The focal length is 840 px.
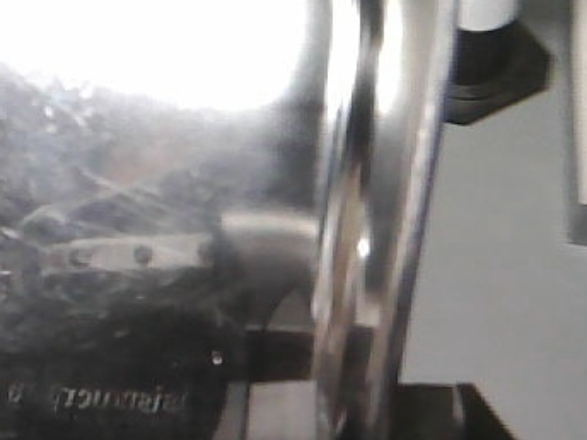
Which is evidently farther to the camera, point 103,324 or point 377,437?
point 103,324

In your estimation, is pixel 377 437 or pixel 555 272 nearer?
pixel 377 437

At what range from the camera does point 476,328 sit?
3.775 feet

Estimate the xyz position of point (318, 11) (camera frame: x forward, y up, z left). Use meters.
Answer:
(0.141, 0.035, -0.004)

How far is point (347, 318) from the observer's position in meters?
0.131

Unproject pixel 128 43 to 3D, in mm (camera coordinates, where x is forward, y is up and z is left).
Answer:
(144, 30, 27)

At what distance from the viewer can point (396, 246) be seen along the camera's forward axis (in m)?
0.122

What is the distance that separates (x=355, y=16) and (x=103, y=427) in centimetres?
8.5

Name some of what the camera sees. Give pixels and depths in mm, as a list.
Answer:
- tray (48,174): 148 mm

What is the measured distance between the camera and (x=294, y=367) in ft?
0.475

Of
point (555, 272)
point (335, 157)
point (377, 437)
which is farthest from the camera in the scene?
point (555, 272)

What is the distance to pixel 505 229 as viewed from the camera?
121.8cm

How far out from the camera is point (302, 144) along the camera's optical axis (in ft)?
0.476

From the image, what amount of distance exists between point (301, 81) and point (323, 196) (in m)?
0.020

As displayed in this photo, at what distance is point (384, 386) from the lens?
0.113 metres

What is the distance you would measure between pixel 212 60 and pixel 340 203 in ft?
0.106

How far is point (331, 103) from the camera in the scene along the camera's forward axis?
0.142m
